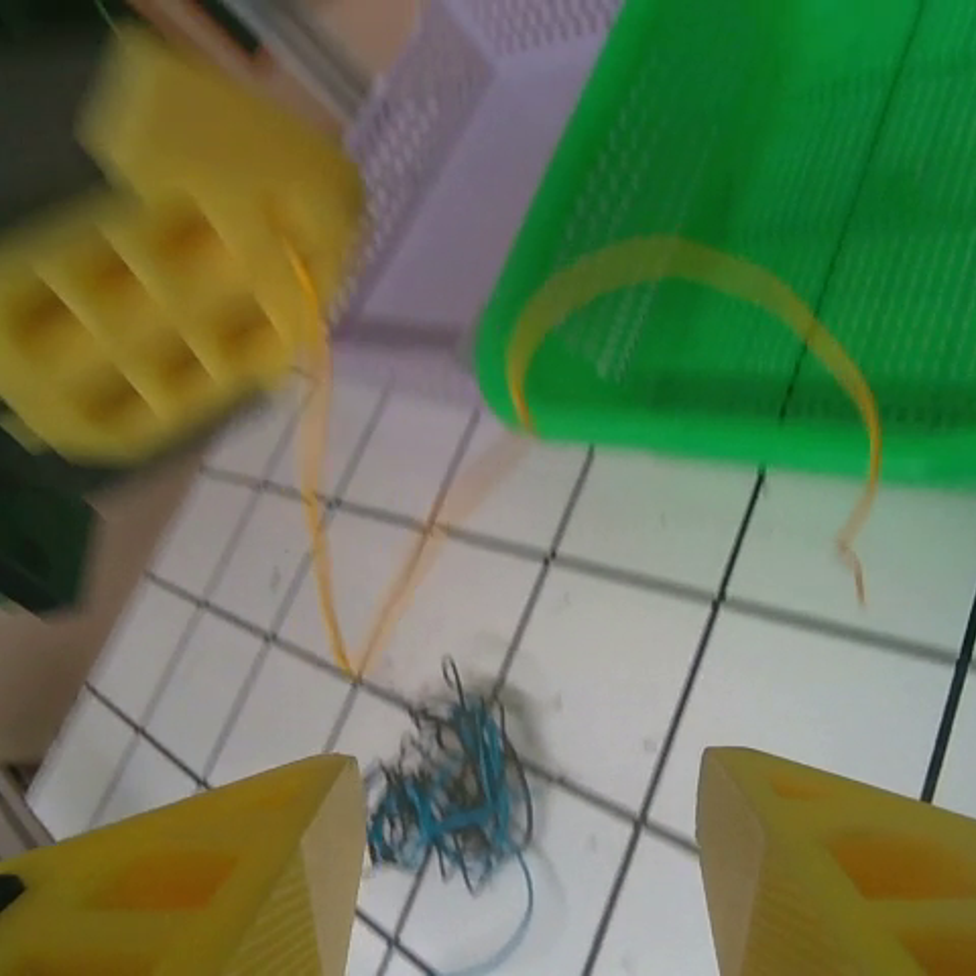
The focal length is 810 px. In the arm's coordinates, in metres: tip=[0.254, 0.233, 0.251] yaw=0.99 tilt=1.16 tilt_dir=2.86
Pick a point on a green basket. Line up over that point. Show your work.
Green basket: at (940, 163)
Where the gripper would land: (959, 948)
Offset right in the image ~ 0.093 m (measured parallel to the ground, though from here the point appears left of the landing spot)
Offset up in the image ~ 0.322 m
Image right, in the arm's axes = (cos(yaw), sin(yaw)) = (cos(0.99), sin(0.99)) = (0.549, 0.836)
Image up, in the arm's axes = (-sin(yaw), cos(yaw)) = (-0.836, 0.549)
Move = offset right * image right + offset up * image up = 0.093 * (0.549, 0.836) + 0.322 * (-0.836, 0.549) = (-0.218, 0.255) m
Goal = tip + move = (0.254, 0.233) + (-0.218, 0.255) = (0.036, 0.488) m
Length of the move = sqrt((-0.218)**2 + 0.255**2) = 0.335 m
Lined up before moving (within 0.02 m)? 0.335 >= 0.02, so no
